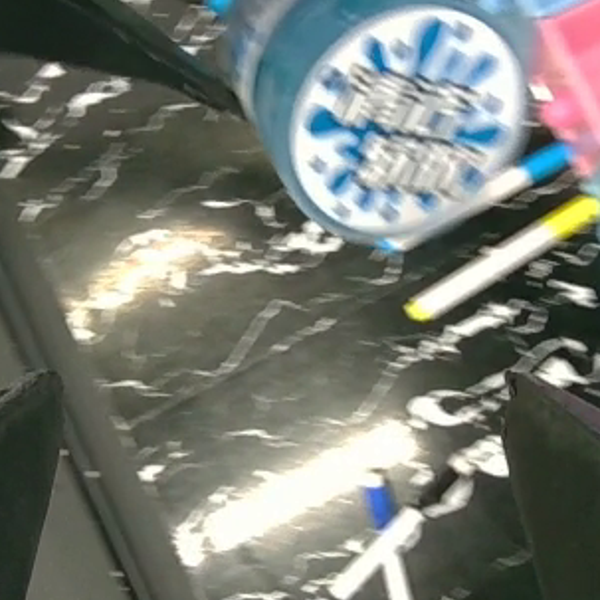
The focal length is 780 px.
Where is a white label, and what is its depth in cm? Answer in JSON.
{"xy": [408, 113], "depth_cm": 18.8}
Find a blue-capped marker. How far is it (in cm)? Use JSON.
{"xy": [549, 161], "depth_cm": 45.4}
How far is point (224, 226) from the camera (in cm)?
49.9
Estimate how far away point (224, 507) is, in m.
0.483
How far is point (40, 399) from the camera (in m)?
0.139
